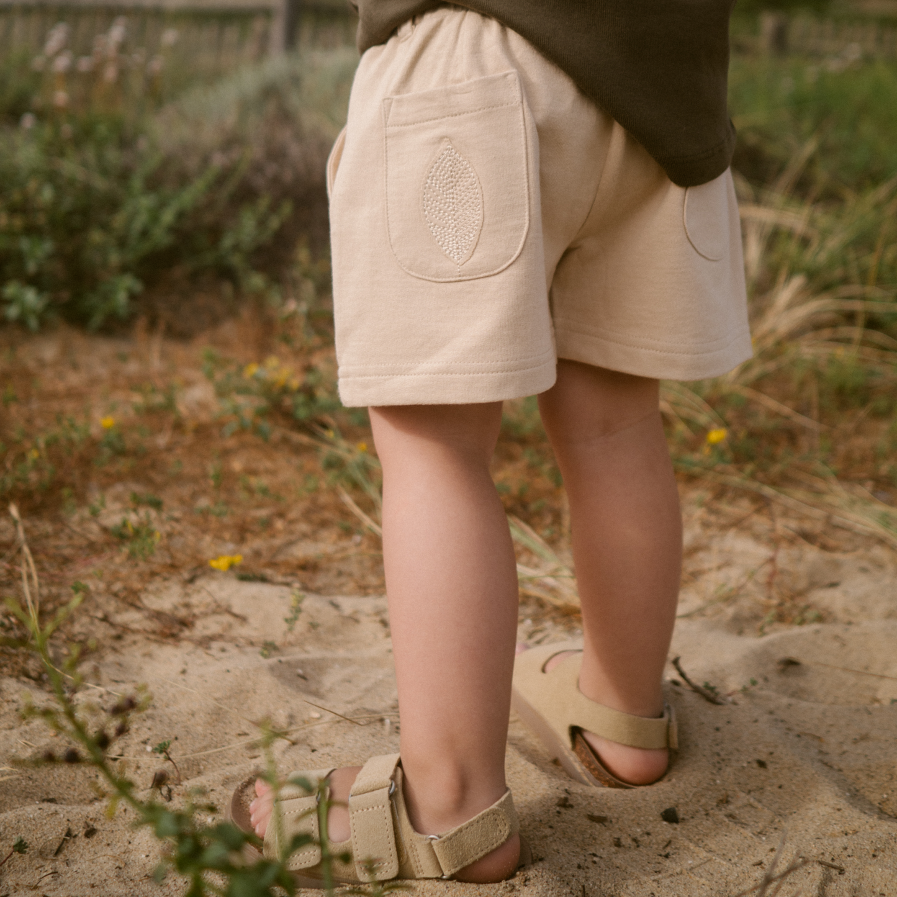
[INFO] length of the tan suede sandal at 376,832 (mm): 145
[INFO] line length the tan suede sandal at 376,832 to the shorts back pocket at 459,177 (mm): 316
[INFO] the tan suede sandal at 376,832 est. width (mm): 61
[INFO] the shorts back pocket at 459,177 physical width (mm): 67
[INFO] width of the sandal velcro strap at 374,820 (mm): 21
